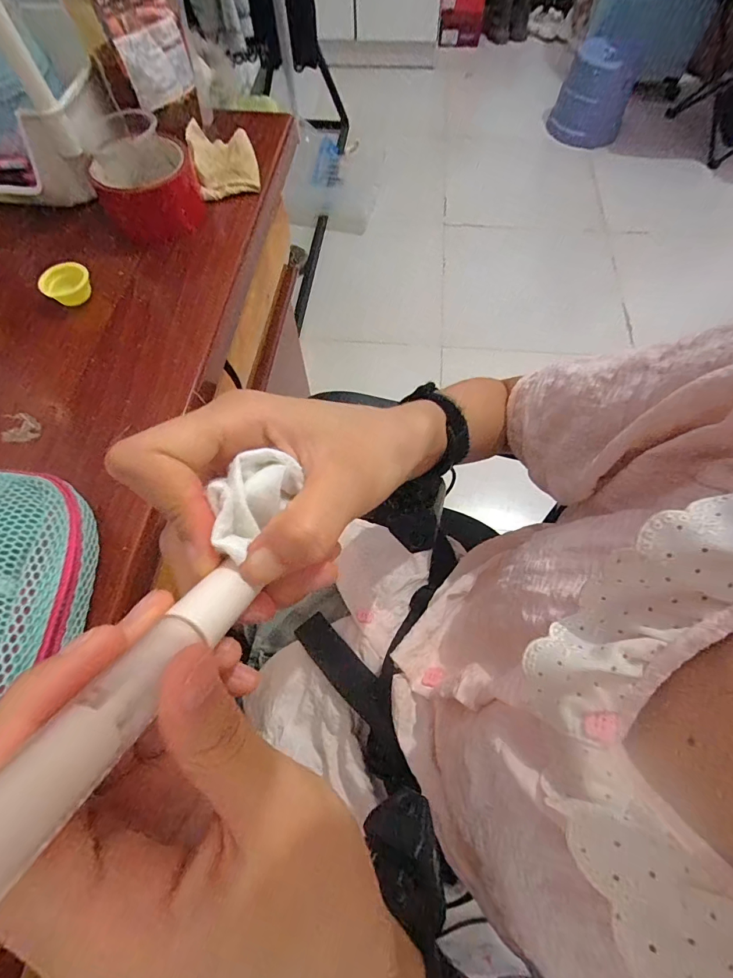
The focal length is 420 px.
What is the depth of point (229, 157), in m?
0.405
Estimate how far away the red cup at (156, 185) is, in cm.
38.4
